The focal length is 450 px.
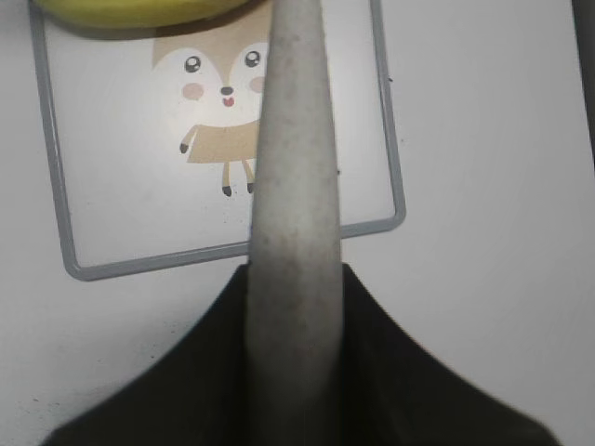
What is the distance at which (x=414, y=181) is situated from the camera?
31.2 centimetres

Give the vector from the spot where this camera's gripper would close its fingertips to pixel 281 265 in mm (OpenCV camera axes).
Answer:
(-2, -14, -34)

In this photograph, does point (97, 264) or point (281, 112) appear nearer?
point (281, 112)

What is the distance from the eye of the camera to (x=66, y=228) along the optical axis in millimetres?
286

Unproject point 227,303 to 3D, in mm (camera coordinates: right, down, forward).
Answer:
(-15, 20, 95)

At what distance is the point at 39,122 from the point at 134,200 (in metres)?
0.076

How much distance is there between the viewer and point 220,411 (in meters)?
0.063

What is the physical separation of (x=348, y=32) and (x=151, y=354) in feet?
0.808

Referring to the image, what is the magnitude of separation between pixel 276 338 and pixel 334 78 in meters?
0.244

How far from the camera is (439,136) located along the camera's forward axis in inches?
12.34

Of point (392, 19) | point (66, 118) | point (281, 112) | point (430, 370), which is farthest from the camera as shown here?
point (392, 19)

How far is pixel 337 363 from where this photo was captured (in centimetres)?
8.8

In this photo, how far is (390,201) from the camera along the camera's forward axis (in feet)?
1.004

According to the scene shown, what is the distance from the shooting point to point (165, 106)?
0.291 metres

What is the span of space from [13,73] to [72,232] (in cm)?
10.6

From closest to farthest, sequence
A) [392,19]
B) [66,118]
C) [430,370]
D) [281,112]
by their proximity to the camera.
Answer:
[430,370] → [281,112] → [66,118] → [392,19]

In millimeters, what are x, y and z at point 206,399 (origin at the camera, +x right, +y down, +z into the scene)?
(-13, 27, 65)

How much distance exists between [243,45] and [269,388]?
0.254m

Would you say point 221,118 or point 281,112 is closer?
point 281,112

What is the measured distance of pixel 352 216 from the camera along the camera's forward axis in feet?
0.996

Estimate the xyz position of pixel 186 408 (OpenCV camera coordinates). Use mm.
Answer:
(-15, 27, 62)

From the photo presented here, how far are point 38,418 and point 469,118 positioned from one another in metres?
0.343

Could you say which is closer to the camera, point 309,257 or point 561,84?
point 309,257

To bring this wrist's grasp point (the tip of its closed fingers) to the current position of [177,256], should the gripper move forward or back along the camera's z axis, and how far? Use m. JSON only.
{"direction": "forward", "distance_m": 0.171}

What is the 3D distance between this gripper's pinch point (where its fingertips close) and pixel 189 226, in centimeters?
18.6

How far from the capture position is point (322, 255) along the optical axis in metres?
0.089

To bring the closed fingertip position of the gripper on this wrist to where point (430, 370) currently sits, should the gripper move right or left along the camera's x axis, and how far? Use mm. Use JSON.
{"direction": "right", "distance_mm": 22}
